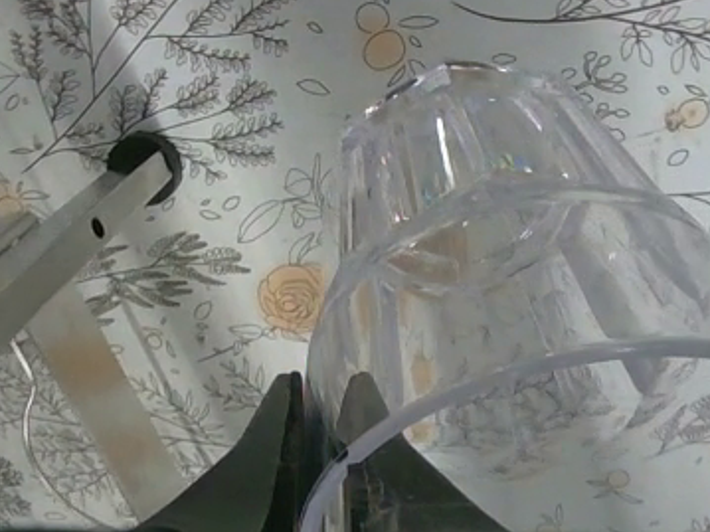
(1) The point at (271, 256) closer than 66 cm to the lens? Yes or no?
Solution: Yes
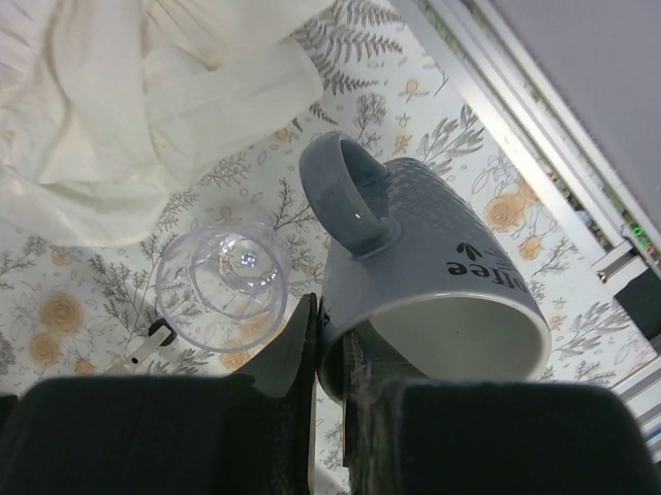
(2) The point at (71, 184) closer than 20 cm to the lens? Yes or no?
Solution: No
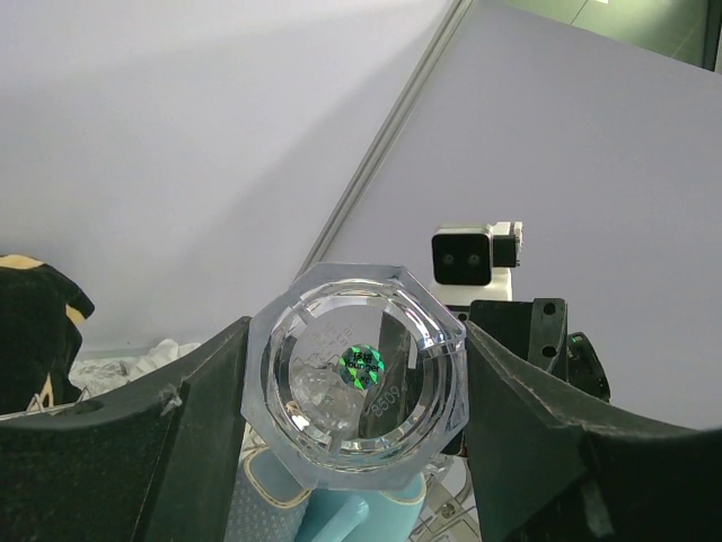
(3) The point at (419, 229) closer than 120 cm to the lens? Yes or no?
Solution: Yes
